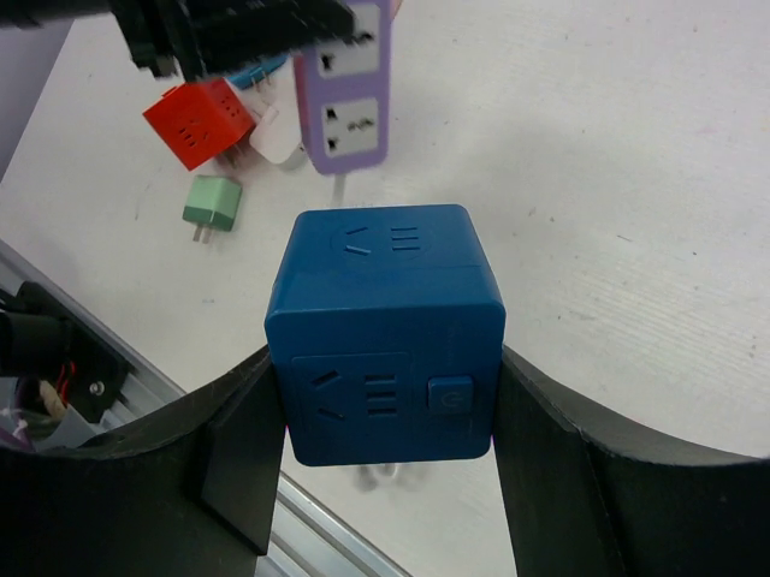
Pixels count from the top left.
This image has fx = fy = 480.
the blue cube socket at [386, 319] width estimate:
5.8 centimeters
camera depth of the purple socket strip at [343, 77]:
26.2 centimeters
